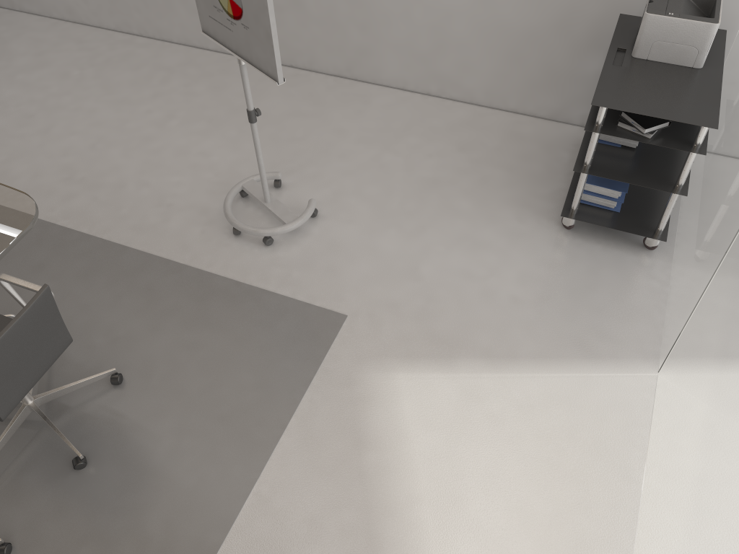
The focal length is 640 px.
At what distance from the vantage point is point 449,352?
315 cm

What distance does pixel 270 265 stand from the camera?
3.57 meters

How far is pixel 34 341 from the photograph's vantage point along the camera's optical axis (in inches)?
96.9

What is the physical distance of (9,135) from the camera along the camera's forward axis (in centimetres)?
444

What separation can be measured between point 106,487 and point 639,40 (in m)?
3.30

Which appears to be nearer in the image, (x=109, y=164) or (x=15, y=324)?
(x=15, y=324)

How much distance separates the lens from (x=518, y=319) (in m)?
3.27

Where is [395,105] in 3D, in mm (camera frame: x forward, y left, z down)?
(4589, -189, -1229)

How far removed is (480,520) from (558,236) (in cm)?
174

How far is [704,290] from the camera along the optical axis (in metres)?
2.60

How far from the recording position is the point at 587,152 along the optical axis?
3.29 metres

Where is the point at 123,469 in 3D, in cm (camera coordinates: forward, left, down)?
(277, 106, 83)

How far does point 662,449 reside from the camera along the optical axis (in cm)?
252

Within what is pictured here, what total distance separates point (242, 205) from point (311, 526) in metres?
2.02

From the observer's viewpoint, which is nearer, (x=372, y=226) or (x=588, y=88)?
(x=372, y=226)

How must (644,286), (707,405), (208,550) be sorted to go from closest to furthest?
1. (707,405)
2. (208,550)
3. (644,286)

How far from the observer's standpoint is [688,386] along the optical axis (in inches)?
94.8

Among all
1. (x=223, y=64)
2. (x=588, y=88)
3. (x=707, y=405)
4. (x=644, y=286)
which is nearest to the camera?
(x=707, y=405)

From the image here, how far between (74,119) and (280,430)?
9.84ft

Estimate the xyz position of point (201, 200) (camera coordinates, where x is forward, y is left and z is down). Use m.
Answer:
(3.94, 1.03, -0.47)

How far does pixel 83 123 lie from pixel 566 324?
3.54 meters

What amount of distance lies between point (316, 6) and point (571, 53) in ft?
5.87

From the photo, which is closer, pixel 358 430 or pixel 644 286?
pixel 358 430
